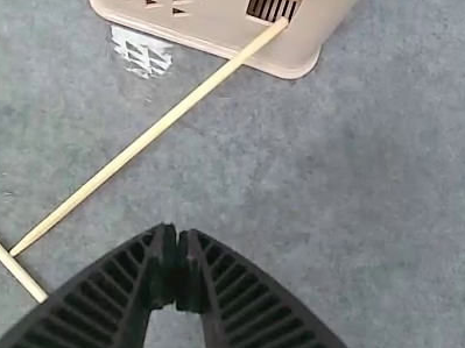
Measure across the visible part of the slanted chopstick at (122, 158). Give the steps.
Physical size ≈ 19.1 cm
Opposite edges: (11, 254), (285, 19)
Size in pixels = √((285 − 11)² + (254 − 19)²) = 361 px
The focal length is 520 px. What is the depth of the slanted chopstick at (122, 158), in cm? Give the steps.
Depth = focal length × physical size / size in pixels = 520 × 19.1 / 361 = 27.5 cm
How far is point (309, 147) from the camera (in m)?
0.31
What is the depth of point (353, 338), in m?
0.29
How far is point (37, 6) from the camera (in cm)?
31.5
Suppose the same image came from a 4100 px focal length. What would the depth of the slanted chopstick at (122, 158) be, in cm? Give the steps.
Depth = focal length × physical size / size in pixels = 4100 × 19.1 / 361 = 216.9 cm
